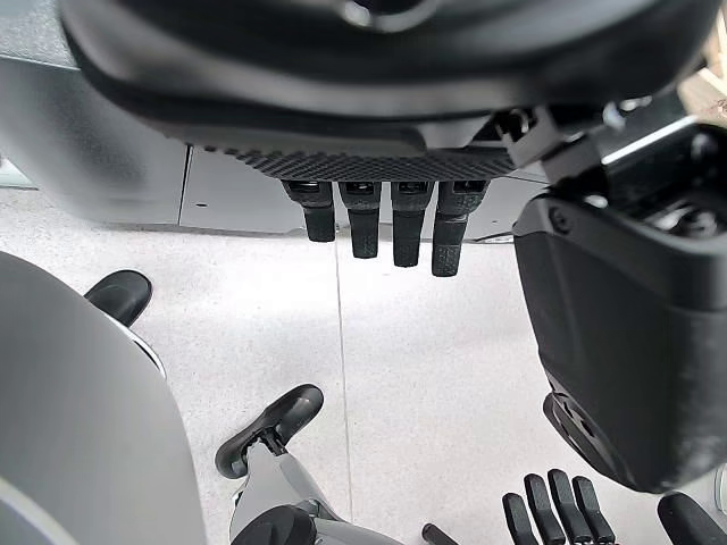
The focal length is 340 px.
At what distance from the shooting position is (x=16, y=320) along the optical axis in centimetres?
11.5

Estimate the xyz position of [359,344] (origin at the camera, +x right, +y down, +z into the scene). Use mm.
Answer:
(-45, 118, 679)

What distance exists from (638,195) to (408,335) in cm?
65.9

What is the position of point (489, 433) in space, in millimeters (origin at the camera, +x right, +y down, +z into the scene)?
(223, 311, 729)

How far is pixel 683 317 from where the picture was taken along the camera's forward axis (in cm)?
6.7

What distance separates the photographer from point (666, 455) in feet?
0.268

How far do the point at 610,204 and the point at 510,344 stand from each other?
76.3 centimetres

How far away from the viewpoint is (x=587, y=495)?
1.047 feet

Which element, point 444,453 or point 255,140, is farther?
point 444,453

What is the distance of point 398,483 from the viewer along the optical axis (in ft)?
2.137

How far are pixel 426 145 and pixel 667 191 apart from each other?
4.8 centimetres

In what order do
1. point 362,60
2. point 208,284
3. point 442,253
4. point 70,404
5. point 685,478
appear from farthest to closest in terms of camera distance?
point 208,284 → point 442,253 → point 70,404 → point 685,478 → point 362,60

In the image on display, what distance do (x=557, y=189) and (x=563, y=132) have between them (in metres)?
0.014

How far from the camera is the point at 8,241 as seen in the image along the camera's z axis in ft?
1.735

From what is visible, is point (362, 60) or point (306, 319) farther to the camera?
point (306, 319)

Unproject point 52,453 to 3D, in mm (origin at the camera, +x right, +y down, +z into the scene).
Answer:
(-95, 49, 99)

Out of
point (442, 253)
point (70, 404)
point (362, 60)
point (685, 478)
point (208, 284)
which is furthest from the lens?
point (208, 284)

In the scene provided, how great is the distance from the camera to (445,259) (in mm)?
165

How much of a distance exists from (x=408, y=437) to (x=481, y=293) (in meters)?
0.347

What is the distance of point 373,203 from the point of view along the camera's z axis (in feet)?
0.470

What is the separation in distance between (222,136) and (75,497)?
0.111 metres

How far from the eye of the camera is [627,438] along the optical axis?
8.9 centimetres

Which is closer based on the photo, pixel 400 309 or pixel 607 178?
pixel 607 178
